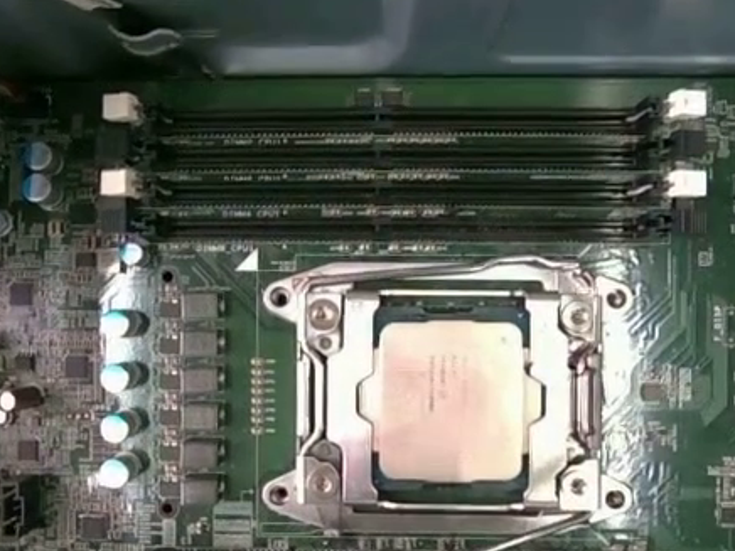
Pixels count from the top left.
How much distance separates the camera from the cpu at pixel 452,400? 179 mm.
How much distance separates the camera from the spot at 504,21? 167 mm.
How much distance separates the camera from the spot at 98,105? 191 mm.
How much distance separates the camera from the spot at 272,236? 188 mm.
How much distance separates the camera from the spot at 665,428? 188 mm.
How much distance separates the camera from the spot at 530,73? 194 mm.
